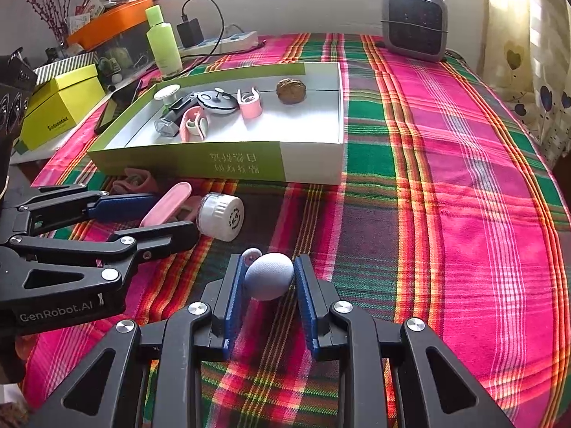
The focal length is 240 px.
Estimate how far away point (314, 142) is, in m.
0.134
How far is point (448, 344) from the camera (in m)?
0.080
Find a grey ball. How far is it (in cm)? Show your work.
Location: (269, 276)
Edge pixels: (248, 267), (289, 286)
Apparent size = sqrt((289 - 248)^2 + (286 - 267)^2) = 45 px
Real size ≈ 2.1 cm
Distance from the camera = focal length * real size / apparent size = 240 * 2.1 / 45 = 11.2 cm
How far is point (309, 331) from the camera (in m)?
0.072
